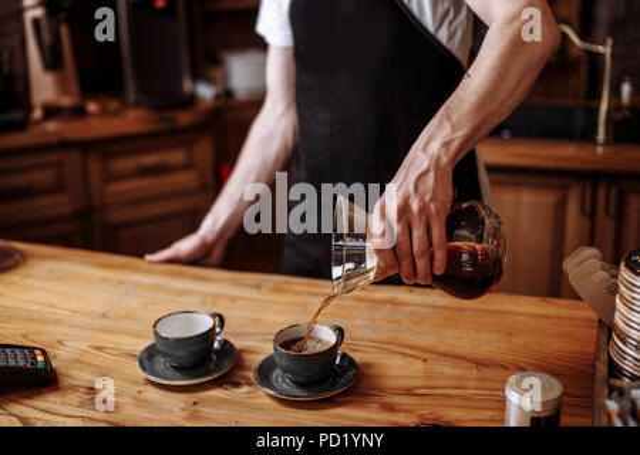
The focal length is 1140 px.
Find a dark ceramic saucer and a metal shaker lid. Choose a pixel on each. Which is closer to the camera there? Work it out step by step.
Dark ceramic saucer: pixel (306, 393), depth: about 145.9 cm
Metal shaker lid: pixel (534, 391), depth: about 130.8 cm
Comparison: 130.8 < 145.9
Answer: metal shaker lid
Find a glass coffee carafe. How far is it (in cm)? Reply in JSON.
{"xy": [461, 250], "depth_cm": 151.2}
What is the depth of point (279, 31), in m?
2.08
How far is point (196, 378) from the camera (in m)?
1.50
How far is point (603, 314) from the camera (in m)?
1.53
